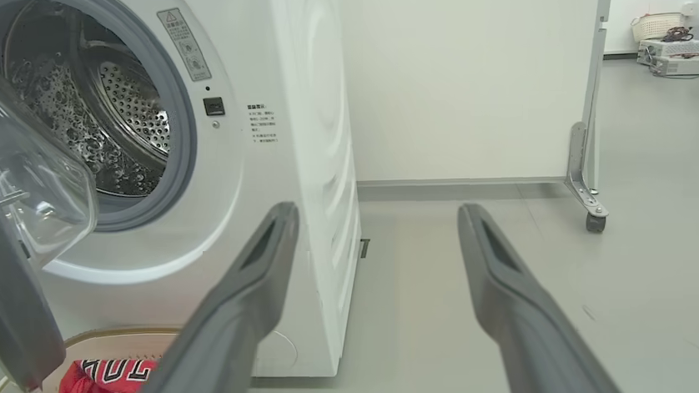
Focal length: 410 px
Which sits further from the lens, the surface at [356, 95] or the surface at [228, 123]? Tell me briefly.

It would be the surface at [356, 95].

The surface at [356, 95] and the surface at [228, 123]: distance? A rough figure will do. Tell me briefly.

I get 60 cm.

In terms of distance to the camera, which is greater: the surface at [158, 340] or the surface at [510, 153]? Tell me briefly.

The surface at [510, 153], I'd say.

